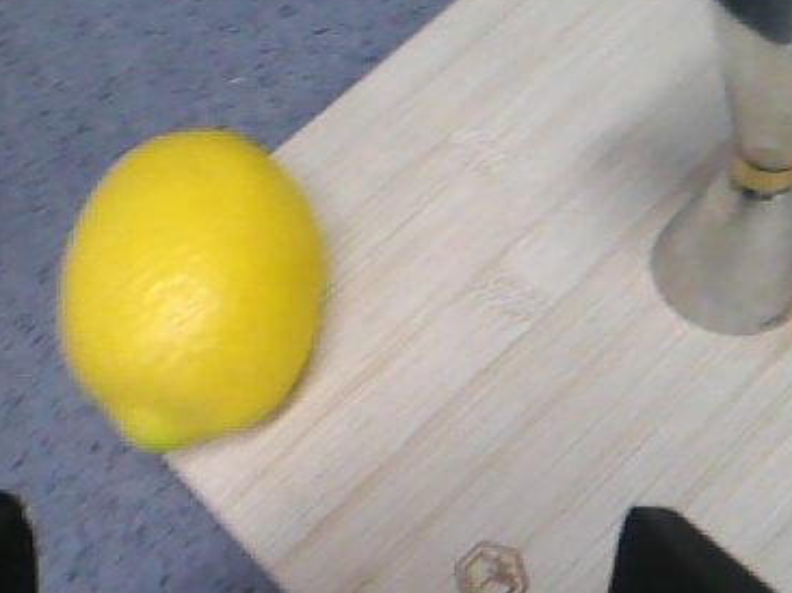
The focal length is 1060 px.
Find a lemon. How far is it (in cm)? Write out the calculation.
Pixel: (193, 262)
Opposite edges: (147, 141), (233, 430)
Span in the image = sqrt((233 - 147)^2 + (430 - 141)^2) = 302 px
Real span ≈ 7.4 cm
Distance from the camera = focal length * real span / span in the image = 1060 * 7.4 / 302 = 26.0 cm
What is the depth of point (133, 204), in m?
0.253
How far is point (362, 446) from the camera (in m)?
0.283
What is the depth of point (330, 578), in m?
0.267
